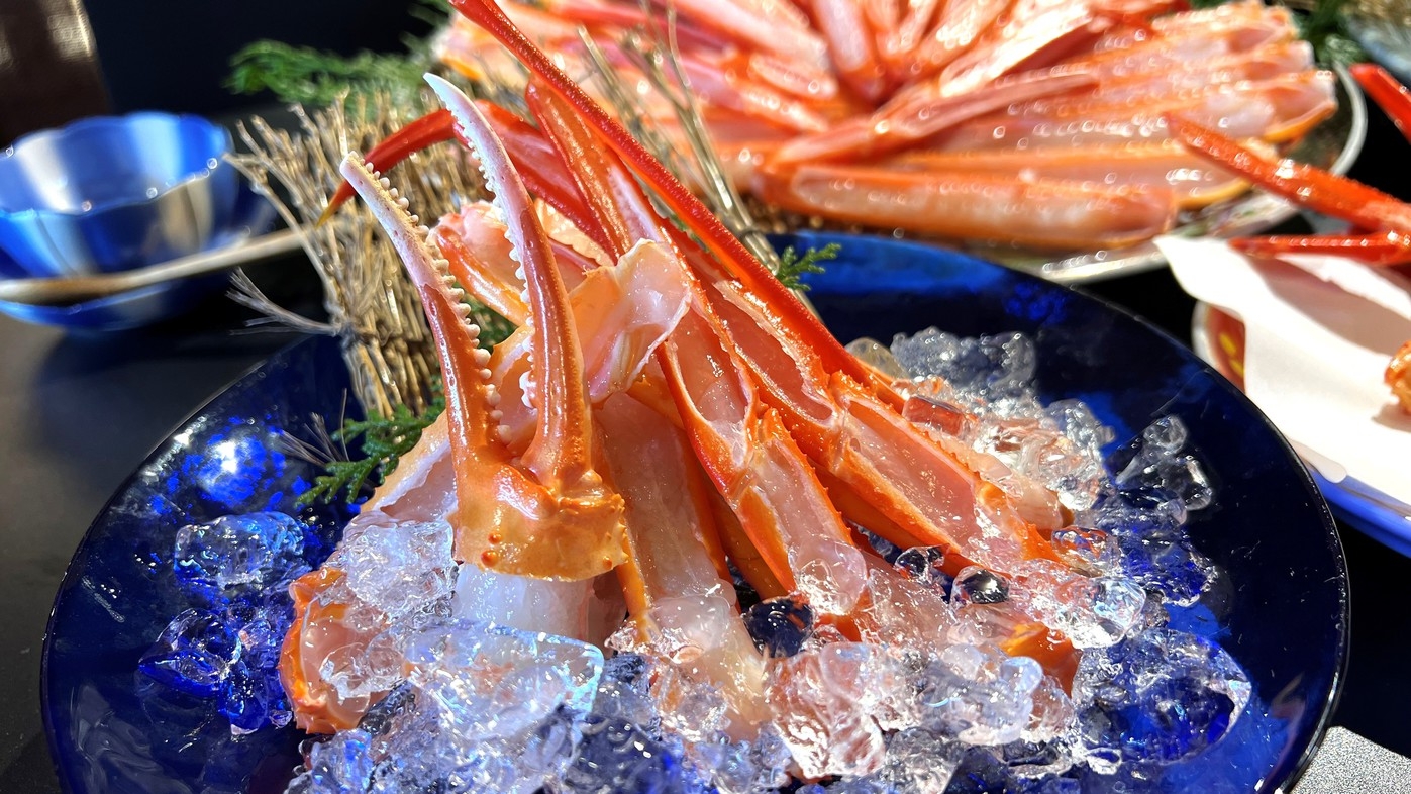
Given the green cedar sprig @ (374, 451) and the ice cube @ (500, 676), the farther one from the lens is the green cedar sprig.
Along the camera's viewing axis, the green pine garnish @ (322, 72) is 75.8 cm out.
